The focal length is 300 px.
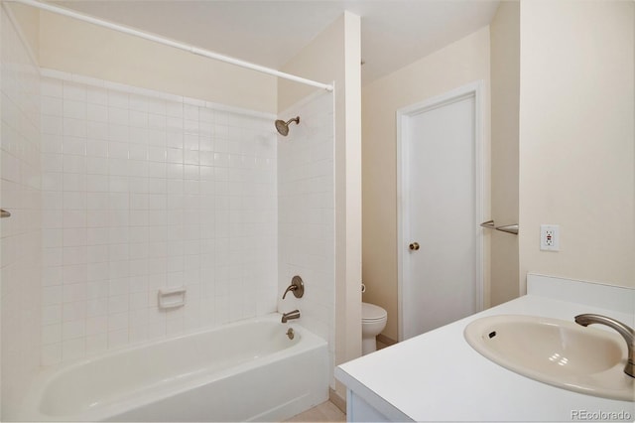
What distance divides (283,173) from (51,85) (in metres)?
1.50

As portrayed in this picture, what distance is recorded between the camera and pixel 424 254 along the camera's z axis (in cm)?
236

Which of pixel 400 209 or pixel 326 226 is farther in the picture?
pixel 400 209

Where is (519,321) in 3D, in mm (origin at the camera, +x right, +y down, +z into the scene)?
(701, 381, 1026)

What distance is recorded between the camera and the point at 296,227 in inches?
88.2

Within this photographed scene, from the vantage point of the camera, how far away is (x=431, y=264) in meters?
2.31

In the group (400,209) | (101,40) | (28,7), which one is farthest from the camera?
(400,209)

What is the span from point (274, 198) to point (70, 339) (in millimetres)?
1580

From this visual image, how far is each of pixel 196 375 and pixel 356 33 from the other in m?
2.42

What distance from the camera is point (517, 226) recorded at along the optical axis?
1.59 metres

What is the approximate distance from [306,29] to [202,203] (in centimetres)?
138

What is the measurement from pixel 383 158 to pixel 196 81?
1.60 metres

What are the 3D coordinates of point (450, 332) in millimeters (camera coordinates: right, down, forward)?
(420, 379, 931)

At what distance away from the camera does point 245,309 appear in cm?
234

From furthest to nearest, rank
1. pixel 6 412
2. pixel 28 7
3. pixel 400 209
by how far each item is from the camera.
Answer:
pixel 400 209 → pixel 28 7 → pixel 6 412

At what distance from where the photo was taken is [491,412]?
0.57 metres

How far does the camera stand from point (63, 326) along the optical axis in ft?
5.64

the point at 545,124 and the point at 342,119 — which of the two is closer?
the point at 545,124

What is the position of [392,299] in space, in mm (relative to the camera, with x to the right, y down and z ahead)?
(644, 755, 2543)

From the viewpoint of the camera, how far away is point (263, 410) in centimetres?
161

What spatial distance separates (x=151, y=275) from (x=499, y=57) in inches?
102

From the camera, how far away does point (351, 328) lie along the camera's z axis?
1771 mm
